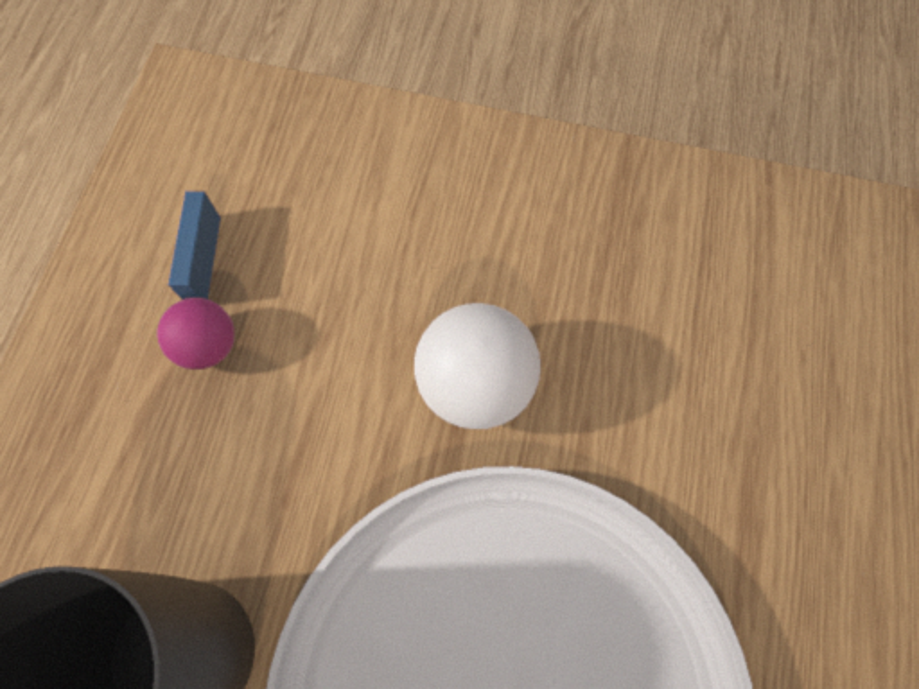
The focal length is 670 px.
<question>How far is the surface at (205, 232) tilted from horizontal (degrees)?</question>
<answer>88°</answer>
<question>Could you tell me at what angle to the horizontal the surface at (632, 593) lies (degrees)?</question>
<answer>0°</answer>
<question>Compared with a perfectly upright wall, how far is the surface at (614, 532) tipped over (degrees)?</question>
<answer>62°</answer>
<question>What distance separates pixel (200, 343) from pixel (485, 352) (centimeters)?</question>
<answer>15.4 centimeters</answer>
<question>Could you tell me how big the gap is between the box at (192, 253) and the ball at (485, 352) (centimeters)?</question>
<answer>13.4 centimeters</answer>
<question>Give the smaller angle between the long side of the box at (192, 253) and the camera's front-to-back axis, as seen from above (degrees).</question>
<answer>1°</answer>
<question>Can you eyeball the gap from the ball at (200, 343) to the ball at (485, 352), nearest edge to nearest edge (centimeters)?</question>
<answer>10.5 centimeters</answer>
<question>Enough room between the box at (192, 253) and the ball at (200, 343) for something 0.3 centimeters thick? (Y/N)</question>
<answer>Y</answer>
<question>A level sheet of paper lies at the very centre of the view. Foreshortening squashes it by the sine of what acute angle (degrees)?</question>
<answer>70°</answer>
